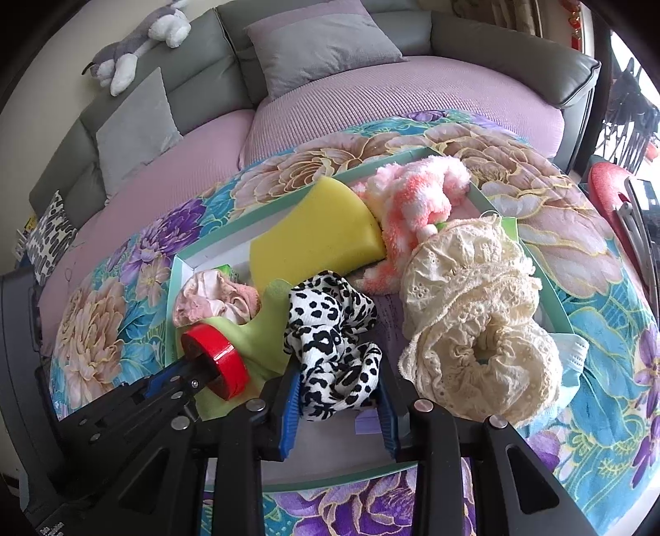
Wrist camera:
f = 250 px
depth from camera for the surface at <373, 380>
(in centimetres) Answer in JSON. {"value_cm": 9.5}
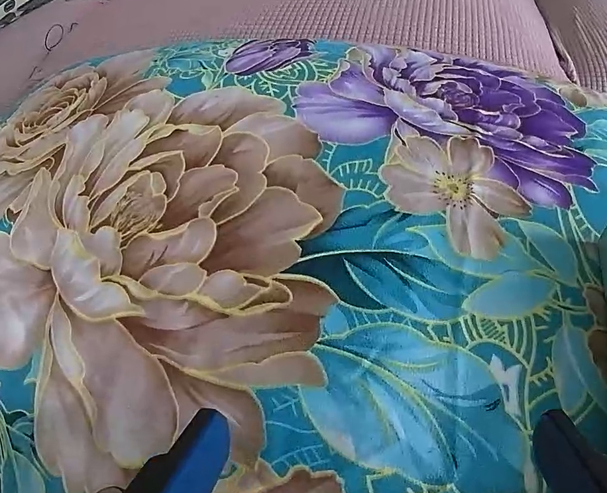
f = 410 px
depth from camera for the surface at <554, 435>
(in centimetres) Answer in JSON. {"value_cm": 8.2}
